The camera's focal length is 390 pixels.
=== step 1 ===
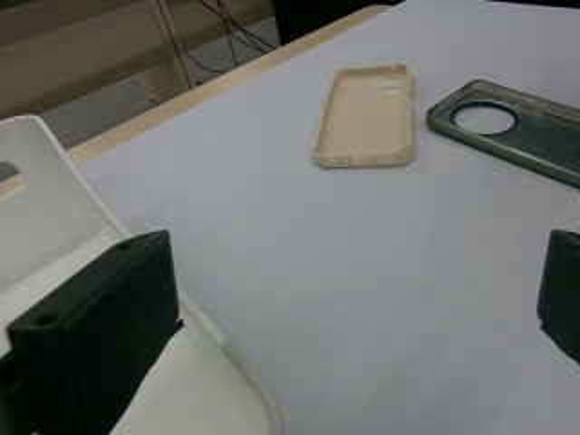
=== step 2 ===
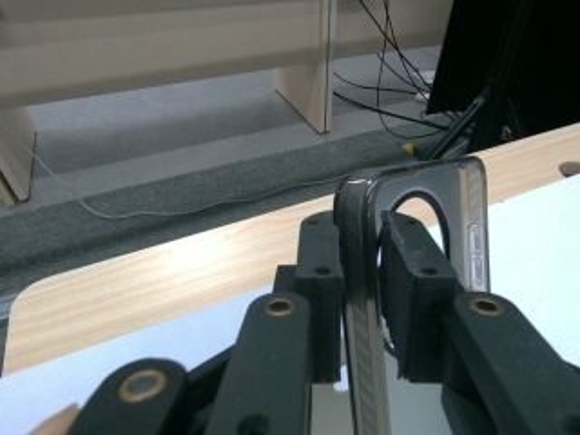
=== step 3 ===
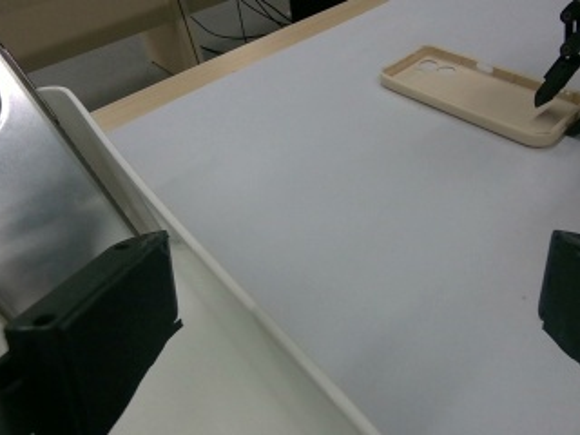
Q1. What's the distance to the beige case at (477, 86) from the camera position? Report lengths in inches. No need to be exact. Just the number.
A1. 14

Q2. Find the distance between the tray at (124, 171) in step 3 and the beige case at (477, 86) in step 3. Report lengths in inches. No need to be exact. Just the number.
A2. 13

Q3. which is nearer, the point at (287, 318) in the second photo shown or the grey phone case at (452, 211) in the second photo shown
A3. point at (287, 318) in the second photo shown

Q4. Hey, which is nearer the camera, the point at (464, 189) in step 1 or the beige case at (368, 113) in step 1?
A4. point at (464, 189) in step 1

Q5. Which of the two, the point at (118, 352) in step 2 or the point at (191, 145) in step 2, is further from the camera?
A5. point at (191, 145) in step 2

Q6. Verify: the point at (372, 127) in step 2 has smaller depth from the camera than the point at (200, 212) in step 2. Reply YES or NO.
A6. NO.

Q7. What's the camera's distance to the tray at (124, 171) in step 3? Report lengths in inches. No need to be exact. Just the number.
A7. 7

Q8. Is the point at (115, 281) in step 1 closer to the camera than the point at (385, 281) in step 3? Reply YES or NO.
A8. YES.

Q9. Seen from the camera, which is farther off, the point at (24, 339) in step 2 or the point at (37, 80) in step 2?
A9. point at (37, 80) in step 2

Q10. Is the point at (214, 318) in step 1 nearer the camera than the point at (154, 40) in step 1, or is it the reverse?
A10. point at (214, 318) in step 1

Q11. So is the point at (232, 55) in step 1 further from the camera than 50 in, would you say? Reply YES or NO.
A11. YES.

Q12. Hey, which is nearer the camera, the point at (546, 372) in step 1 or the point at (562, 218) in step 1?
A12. point at (546, 372) in step 1

